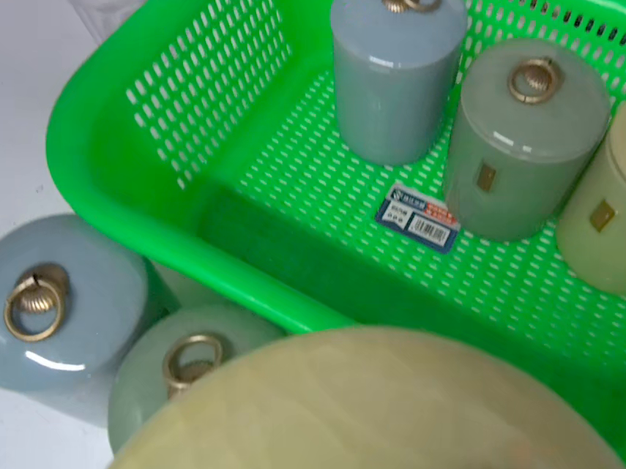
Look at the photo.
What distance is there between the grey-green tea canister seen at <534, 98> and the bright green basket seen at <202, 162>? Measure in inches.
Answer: They're about 8.1 in apart.
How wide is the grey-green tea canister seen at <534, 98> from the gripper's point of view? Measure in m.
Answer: 0.073 m wide.
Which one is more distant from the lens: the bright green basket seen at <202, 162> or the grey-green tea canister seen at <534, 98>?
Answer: The bright green basket, it's more distant.
